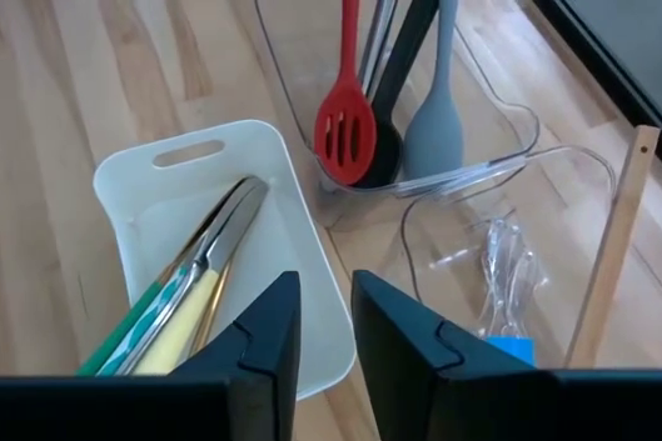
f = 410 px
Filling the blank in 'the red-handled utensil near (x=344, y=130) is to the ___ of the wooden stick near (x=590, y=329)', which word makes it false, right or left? right
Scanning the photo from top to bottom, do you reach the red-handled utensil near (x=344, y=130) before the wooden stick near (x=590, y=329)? yes
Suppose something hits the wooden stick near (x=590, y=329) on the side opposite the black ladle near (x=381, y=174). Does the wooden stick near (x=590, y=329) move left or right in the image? left
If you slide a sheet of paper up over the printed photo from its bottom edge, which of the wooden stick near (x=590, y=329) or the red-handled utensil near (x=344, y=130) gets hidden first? the wooden stick
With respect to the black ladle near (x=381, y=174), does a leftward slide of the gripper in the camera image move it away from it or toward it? away from it
